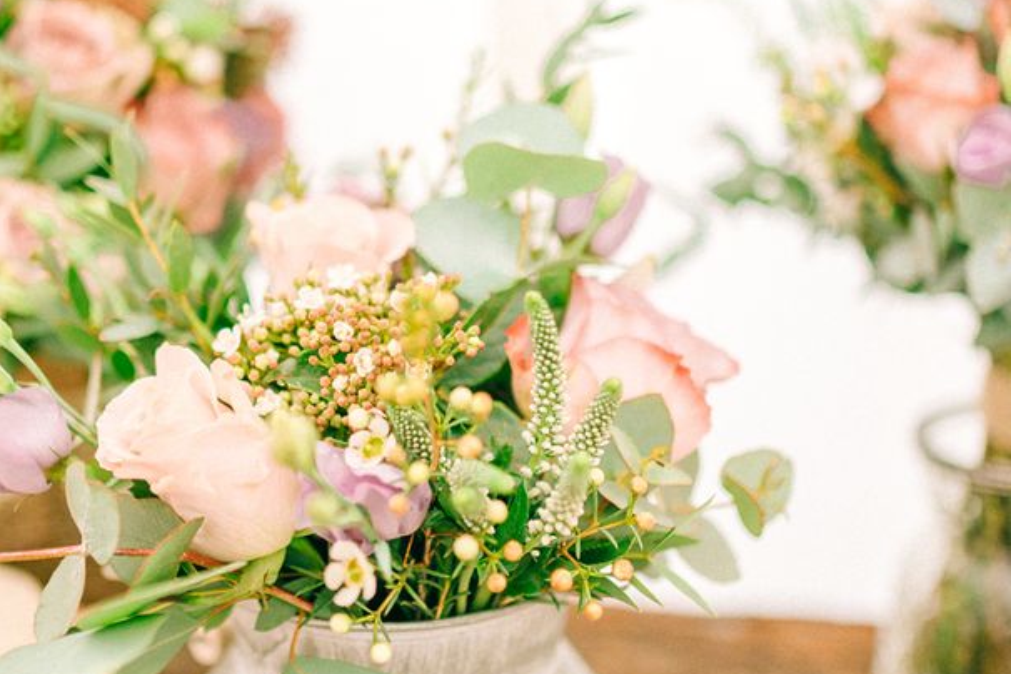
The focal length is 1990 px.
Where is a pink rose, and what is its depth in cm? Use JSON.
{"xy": [628, 357], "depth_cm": 70.3}
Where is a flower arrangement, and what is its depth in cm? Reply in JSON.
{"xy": [344, 434], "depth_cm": 70.1}
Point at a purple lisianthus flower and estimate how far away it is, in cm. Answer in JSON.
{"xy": [10, 439], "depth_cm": 67.5}
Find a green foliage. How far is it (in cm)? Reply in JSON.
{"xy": [85, 668], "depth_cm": 64.3}
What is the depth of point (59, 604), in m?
0.668
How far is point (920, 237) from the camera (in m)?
0.920
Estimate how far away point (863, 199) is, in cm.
95.2
